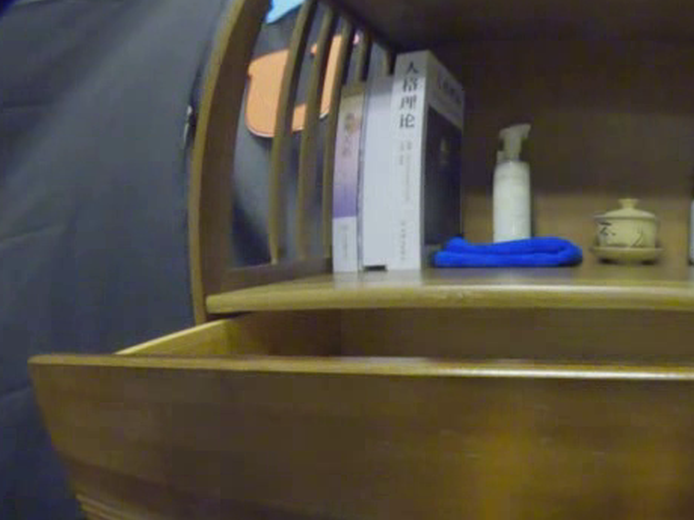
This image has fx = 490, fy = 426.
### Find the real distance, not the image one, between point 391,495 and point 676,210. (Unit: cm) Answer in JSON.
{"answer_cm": 55.4}

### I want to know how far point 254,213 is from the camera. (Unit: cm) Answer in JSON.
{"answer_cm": 119.6}

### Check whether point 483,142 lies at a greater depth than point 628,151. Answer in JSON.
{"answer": true}

